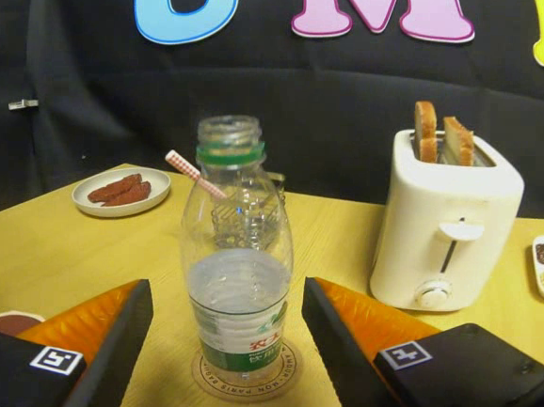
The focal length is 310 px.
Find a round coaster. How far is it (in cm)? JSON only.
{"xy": [276, 382], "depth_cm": 16.1}
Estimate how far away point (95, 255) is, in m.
0.393
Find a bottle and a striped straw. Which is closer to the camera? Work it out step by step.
Bottle: at (238, 250), depth: about 12.3 cm
Striped straw: at (175, 159), depth: about 32.6 cm
Compare the depths: 12.3 < 32.6
Closer: bottle
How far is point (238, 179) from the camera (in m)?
0.125
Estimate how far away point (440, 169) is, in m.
0.204
